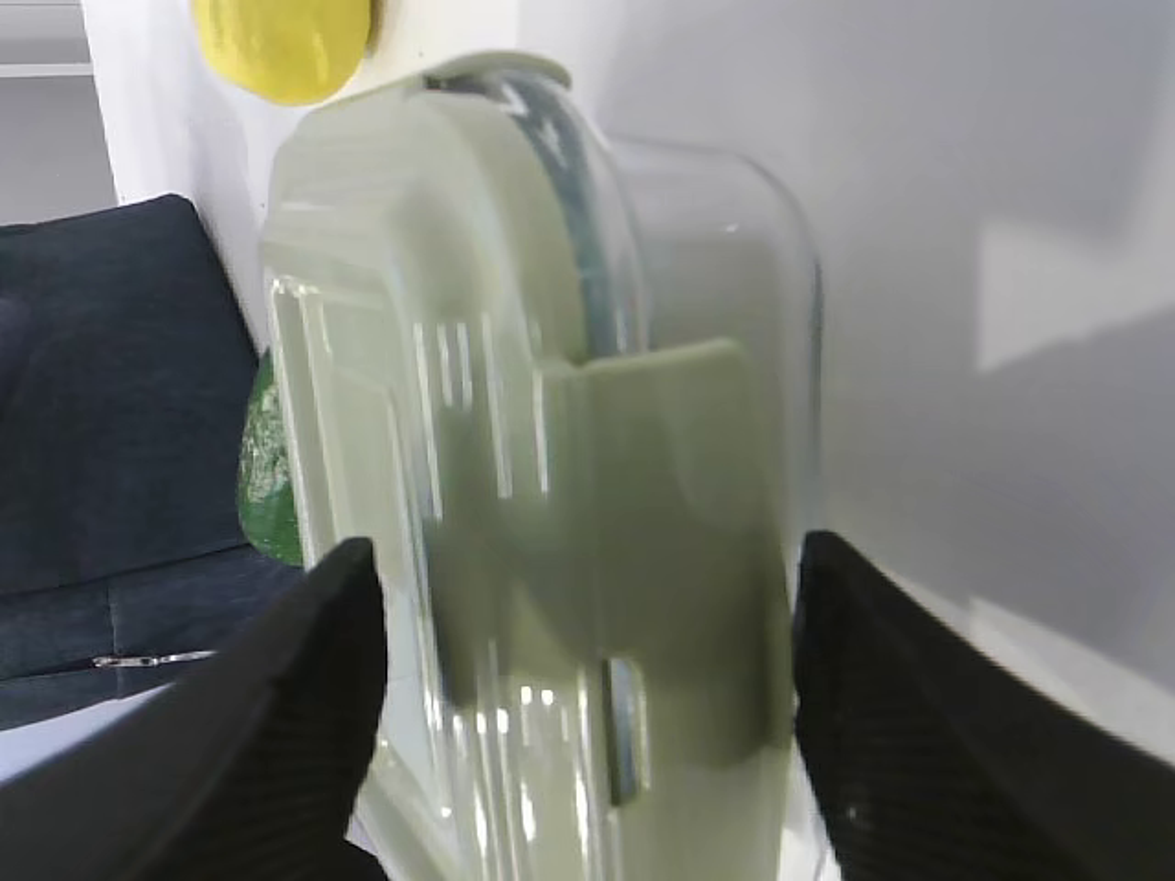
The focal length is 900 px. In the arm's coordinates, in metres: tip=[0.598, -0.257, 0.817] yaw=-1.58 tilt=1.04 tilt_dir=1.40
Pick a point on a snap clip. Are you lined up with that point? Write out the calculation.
Snap clip: at (680, 553)
Going straight down, the gripper lands at: (583, 598)
Gap right in the image ≈ 0.023 m
Gap up in the image ≈ 0.016 m
Image right, in the arm's axes = (cos(yaw), sin(yaw)) = (cos(-1.58), sin(-1.58)) = (-0.009, -1.000)
Image up, in the arm's axes = (-sin(yaw), cos(yaw)) = (1.000, -0.009)
Move = gap right · image right + gap up · image up = 0.023 · (-0.009, -1.000) + 0.016 · (1.000, -0.009) = (0.016, -0.023) m
Target = tip + move = (0.598, -0.257) + (0.016, -0.023) = (0.614, -0.280) m
Distance to move = √(0.016² + (-0.023)²) = 0.028 m
Lined up (within 0.02 m)? 0.028 ≥ 0.02, so no
